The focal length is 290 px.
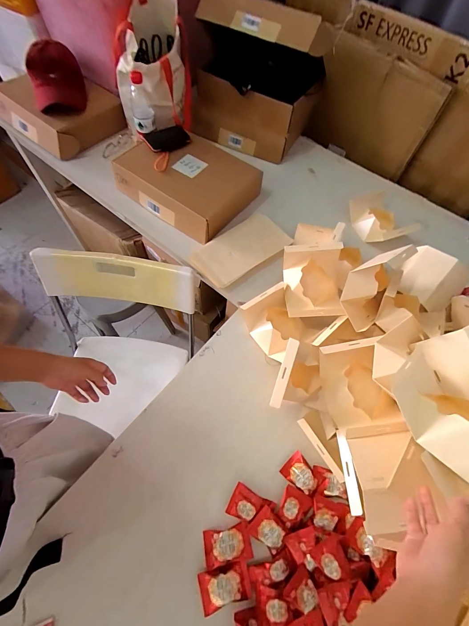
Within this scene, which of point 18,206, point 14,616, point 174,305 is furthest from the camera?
point 18,206

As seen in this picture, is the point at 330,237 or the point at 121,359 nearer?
the point at 330,237

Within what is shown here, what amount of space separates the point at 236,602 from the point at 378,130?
4.272 ft

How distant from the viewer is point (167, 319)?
1399 mm

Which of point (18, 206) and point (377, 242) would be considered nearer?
point (377, 242)

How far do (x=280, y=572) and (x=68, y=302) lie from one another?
1378 millimetres

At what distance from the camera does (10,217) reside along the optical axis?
158.6cm

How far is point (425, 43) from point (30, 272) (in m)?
1.806

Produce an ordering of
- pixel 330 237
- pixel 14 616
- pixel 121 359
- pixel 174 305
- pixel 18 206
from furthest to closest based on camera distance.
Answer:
1. pixel 18 206
2. pixel 121 359
3. pixel 174 305
4. pixel 330 237
5. pixel 14 616

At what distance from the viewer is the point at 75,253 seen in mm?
721

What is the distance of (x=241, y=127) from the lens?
92.7cm

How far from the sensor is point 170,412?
59.9cm

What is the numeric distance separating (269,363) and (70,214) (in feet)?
3.679

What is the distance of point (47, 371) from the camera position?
465 mm

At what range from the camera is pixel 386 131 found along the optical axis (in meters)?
0.950

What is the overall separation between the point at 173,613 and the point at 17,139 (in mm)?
1358

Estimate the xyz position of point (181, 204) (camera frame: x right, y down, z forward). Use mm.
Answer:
(-139, -284, 748)

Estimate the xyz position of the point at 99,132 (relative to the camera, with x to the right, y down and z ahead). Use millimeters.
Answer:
(-435, -583, 919)

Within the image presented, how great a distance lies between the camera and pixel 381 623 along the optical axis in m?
0.239

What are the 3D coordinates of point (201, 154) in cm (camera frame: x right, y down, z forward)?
(-9.3, -44.9, 80.9)

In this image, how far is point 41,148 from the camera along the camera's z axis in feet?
2.955

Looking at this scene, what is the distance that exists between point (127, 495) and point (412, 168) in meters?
1.213
